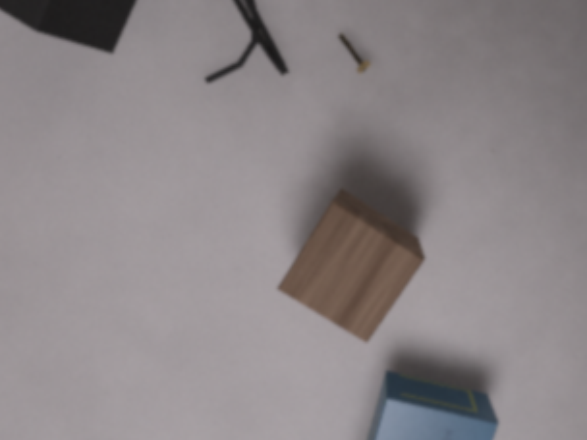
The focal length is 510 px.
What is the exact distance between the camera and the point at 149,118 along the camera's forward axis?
0.277m

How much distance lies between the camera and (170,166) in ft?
0.915

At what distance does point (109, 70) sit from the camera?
0.276 m

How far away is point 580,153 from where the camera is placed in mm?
240

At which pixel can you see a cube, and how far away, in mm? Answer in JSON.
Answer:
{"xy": [354, 267], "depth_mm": 221}

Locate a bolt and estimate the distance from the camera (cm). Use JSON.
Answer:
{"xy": [356, 56], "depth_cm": 24.9}

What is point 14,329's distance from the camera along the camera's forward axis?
311 millimetres
